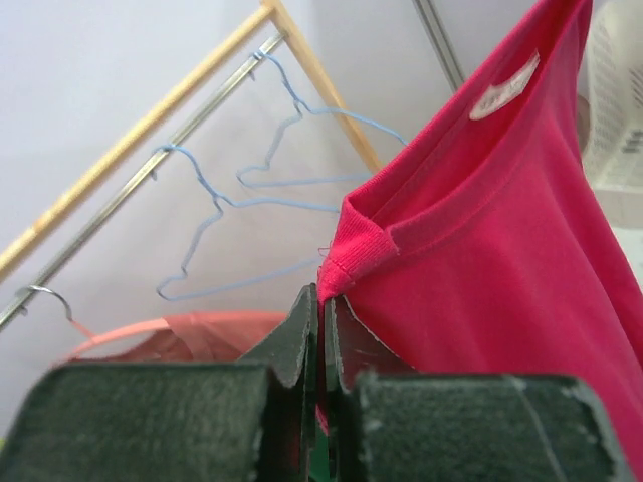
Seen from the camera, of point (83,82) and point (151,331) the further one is point (83,82).
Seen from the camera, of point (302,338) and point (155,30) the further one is point (155,30).
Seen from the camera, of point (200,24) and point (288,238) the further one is point (288,238).
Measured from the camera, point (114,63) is 574 millimeters away.
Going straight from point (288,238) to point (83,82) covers 425 millimeters.
